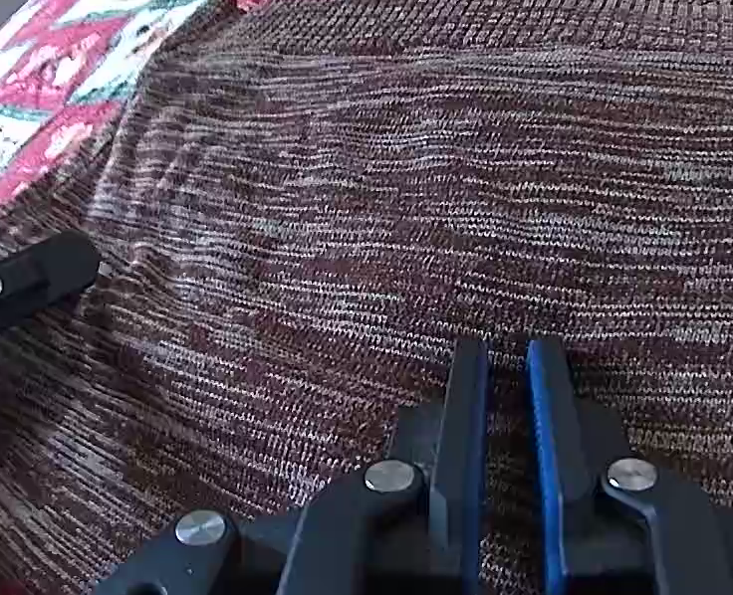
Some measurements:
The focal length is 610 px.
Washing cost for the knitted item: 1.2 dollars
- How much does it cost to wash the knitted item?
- 1.2 dollars
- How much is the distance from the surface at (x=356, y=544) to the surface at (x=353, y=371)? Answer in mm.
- 64 mm
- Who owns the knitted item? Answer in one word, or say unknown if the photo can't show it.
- Unknown
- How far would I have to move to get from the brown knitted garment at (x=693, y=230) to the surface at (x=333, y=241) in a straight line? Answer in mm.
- 88 mm
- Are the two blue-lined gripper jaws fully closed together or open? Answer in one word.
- Open
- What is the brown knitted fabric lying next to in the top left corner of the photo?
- A colourful patterned cloth
